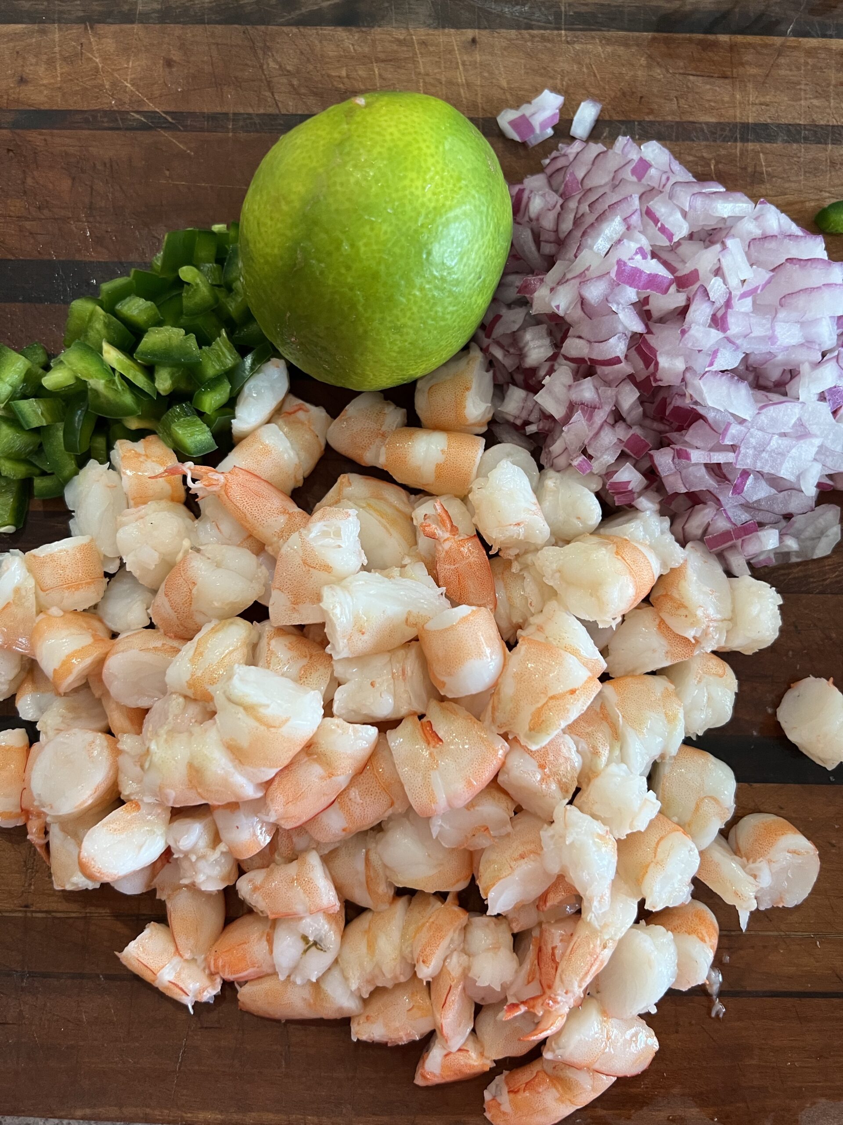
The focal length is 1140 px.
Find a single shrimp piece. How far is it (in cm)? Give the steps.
Location: (376, 612)
Edge pixels: (325, 625), (445, 597)
Size in the image = √((445 − 325)² + (625 − 597)²) = 123 px
Actual size ≈ 2.5 cm
Depth = focal length × actual size / size in the image = 1140 × 2.5 / 123 = 23.2 cm
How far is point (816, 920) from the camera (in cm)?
25.8
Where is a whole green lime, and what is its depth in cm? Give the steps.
Location: (376, 239)
Edge pixels: (317, 378), (434, 99)
Size in the image = √((434 − 317)² + (378 − 99)²) = 303 px
Actual size ≈ 5.6 cm
Depth = focal length × actual size / size in the image = 1140 × 5.6 / 303 = 21.1 cm
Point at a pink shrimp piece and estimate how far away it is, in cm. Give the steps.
Location: (460, 561)
Edge pixels: (436, 501), (492, 612)
Size in the image = √((492 − 436)² + (612 − 501)²) = 124 px
Actual size ≈ 2.6 cm
Depth = focal length × actual size / size in the image = 1140 × 2.6 / 124 = 23.9 cm
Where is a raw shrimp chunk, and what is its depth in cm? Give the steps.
Location: (456, 394)
Edge pixels: (432, 429), (484, 356)
Size in the image = √((484 − 432)² + (429 − 356)²) = 90 px
Actual size ≈ 2.0 cm
Depth = focal length × actual size / size in the image = 1140 × 2.0 / 90 = 25.3 cm
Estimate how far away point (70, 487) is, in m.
0.254
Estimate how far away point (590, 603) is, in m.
0.233
